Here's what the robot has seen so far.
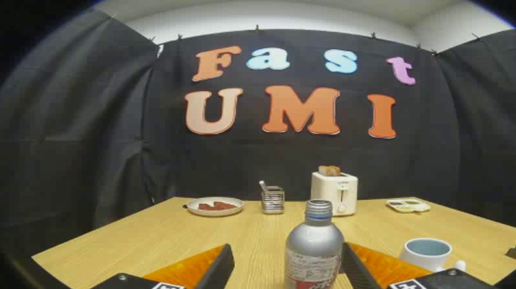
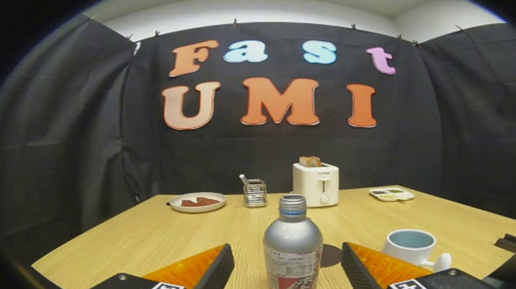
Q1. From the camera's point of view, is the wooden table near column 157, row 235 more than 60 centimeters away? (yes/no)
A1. no

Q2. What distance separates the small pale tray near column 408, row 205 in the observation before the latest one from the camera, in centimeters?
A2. 62.5

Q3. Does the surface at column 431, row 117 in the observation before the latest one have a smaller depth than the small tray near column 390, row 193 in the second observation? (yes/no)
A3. no

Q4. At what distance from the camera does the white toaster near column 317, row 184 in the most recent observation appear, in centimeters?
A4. 62.4

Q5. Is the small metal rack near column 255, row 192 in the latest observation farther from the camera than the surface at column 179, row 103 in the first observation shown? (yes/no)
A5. no

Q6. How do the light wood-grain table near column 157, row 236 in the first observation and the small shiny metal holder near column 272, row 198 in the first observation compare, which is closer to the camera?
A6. light wood-grain table

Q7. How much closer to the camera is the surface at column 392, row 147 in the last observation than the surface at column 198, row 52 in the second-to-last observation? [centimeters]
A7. 14.7

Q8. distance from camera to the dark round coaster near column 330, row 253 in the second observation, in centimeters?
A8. 31.3

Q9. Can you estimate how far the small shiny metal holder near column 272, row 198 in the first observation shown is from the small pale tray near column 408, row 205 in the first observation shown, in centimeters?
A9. 52.4

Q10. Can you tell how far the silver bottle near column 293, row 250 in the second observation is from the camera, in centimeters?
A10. 18.3

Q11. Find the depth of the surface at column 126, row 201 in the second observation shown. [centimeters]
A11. 84.2

